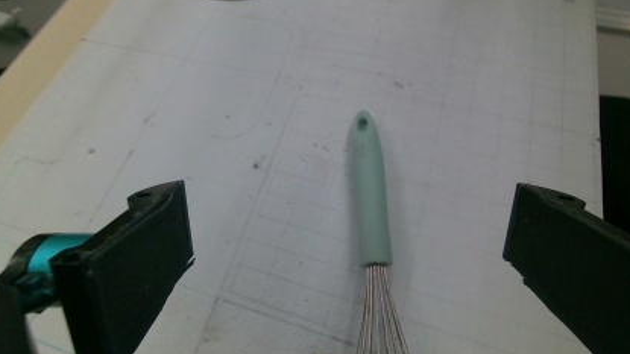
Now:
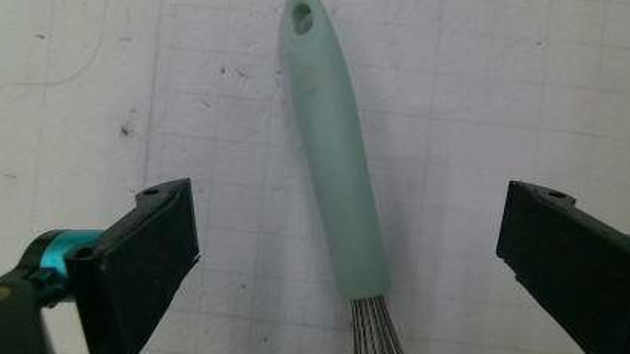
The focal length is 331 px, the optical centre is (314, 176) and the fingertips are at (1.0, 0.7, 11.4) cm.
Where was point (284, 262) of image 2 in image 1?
[329, 252]
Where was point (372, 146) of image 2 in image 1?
[391, 195]
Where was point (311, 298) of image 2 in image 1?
[341, 278]
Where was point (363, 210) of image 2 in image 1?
[381, 217]
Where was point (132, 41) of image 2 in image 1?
[272, 125]
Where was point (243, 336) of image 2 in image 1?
[293, 295]
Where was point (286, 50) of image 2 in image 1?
[351, 139]
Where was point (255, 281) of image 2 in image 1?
[308, 261]
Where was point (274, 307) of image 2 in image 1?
[316, 280]
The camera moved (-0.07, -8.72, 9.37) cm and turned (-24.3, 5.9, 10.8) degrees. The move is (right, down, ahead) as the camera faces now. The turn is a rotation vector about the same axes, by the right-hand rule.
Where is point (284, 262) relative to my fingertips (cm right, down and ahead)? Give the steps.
In image 1: (329, 252)
Lens distortion: small
With the camera's turn undone = (329, 252) rotated by (24.3, -5.9, -10.8) degrees = (295, 109)
Disparity in y = 109 - 262 = -153 px
Pixels from centre = 109 - 176 = -67 px
Depth = (focal length · move down - pixels from centre · move ahead) / disparity = (331 · (-8.72) - (-67) · 9.37) / (-153) = (-2886.32 - (-627.79)) / (-153) = -2258.53 / (-153) = 14.8 cm
Right of the camera = (x - centre x) · depth / focal length = (284 - 314) · 14.8 / 331 = -1.3 cm
Down from the camera = (y - centre y) · depth / focal length = (262 - 176) · 14.8 / 331 = 3.8 cm
Offset = (right, down, depth) - fingertips = (-1.3, 3.8, 14.8) - (1.0, 0.7, 11.4) = (-2.3, 3.1, 3.4) cm
Would closing now pinch that exact spot? no
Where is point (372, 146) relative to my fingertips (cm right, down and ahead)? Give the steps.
In image 1: (391, 195)
Lens distortion: small
With the camera's turn undone = (391, 195) rotated by (24.3, -5.9, -10.8) degrees = (348, 38)
Disparity in y = 38 - 146 = -108 px
Pixels from centre = 38 - 176 = -138 px
Depth = (focal length · move down - pixels from centre · move ahead) / disparity = (331 · (-8.72) - (-138) · 9.37) / (-108) = (-2886.32 - (-1293.06)) / (-108) = -1593.26 / (-108) = 14.8 cm
Right of the camera = (x - centre x) · depth / focal length = (372 - 314) · 14.8 / 331 = 2.6 cm
Down from the camera = (y - centre y) · depth / focal length = (146 - 176) · 14.8 / 331 = -1.3 cm
Offset = (right, down, depth) - fingertips = (2.6, -1.3, 14.8) - (1.0, 0.7, 11.4) = (1.6, -2.0, 3.4) cm
Would closing now pinch that exact spot? no
